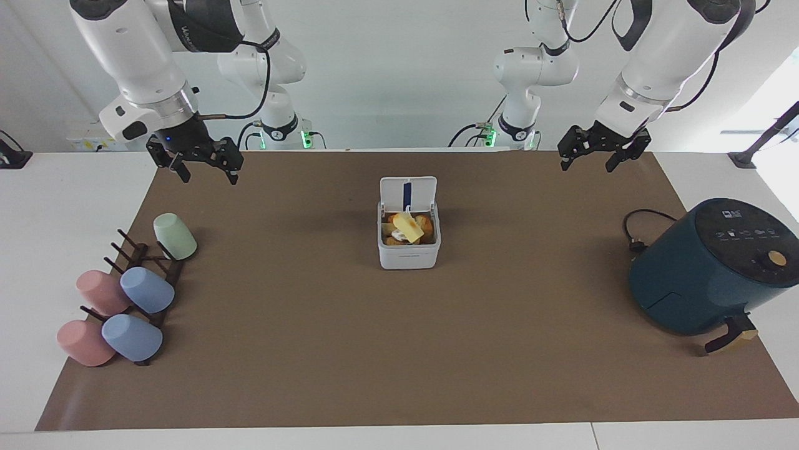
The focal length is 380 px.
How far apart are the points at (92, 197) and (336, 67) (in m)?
1.044
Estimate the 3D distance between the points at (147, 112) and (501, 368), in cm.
81.6
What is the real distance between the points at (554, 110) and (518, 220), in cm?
110.6
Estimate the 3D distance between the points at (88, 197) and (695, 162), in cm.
187.6
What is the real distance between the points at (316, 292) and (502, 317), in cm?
45.9
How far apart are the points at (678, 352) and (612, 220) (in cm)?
37.5
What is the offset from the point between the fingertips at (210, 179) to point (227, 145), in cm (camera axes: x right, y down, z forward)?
6.9, -4.9, -8.2
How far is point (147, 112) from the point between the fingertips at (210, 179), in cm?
20.9
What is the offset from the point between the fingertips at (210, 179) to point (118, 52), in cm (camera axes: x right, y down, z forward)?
1.7, -12.5, -26.5
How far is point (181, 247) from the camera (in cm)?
95.8
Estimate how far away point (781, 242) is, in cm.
74.9
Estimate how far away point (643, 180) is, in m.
1.189
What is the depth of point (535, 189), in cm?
115.2
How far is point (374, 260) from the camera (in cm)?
100.0
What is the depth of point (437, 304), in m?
0.939
